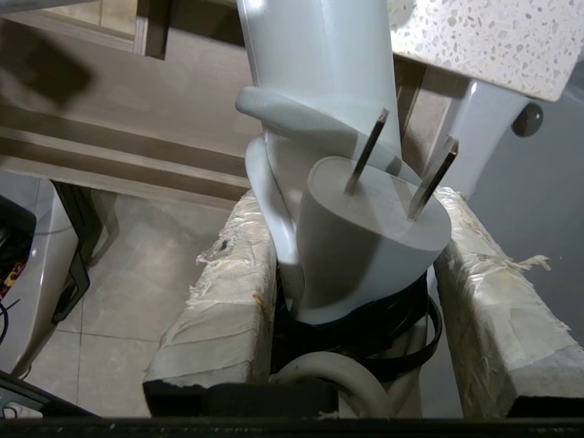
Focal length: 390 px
* **greater camera distance (the surface at (362, 307), the surface at (146, 87)):** The surface at (146, 87)
* **nearest pick (the surface at (58, 294), the surface at (336, 316)):** The surface at (336, 316)
* **camera-to-surface at (38, 44) distance:** 715 millimeters
